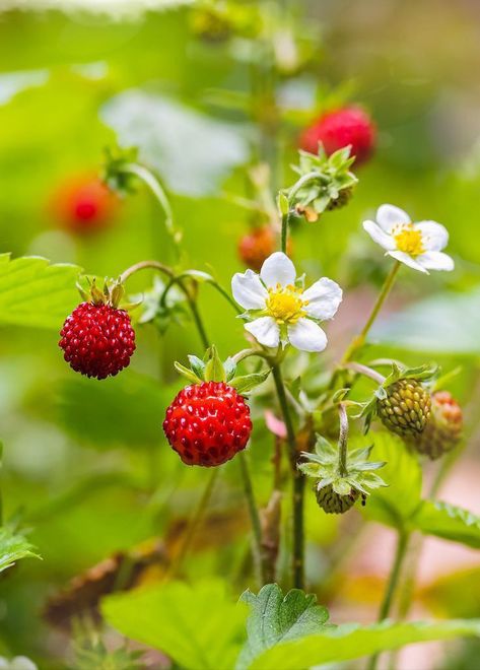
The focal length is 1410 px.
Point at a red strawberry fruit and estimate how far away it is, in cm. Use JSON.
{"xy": [98, 335], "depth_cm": 21.0}
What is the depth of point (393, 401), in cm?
21.0
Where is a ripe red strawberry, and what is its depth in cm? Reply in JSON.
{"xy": [207, 423], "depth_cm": 20.3}
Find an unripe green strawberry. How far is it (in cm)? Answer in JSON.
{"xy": [440, 426], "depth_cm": 23.8}
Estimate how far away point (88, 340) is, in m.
0.210
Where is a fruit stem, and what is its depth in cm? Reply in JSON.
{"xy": [296, 482], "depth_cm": 22.4}
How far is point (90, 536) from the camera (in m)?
0.327
